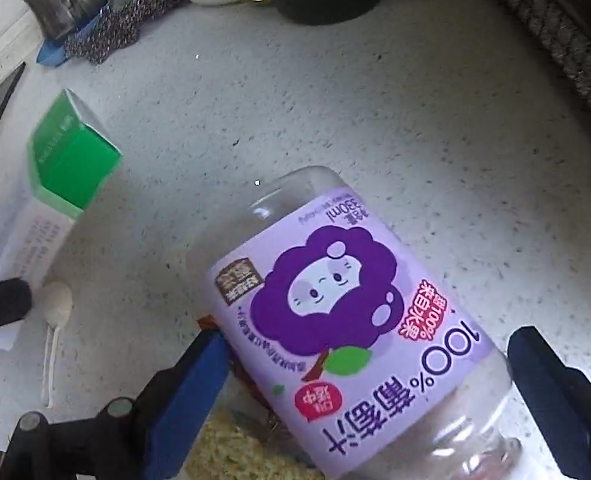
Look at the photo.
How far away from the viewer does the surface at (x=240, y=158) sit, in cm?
19.0 cm

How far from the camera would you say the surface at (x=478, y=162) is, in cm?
15.0 cm

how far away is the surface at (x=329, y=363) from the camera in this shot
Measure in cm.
8.9 cm

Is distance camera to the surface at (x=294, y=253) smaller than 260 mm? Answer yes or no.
yes

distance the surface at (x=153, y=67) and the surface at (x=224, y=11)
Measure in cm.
7.6 cm

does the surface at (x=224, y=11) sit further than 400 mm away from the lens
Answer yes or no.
no

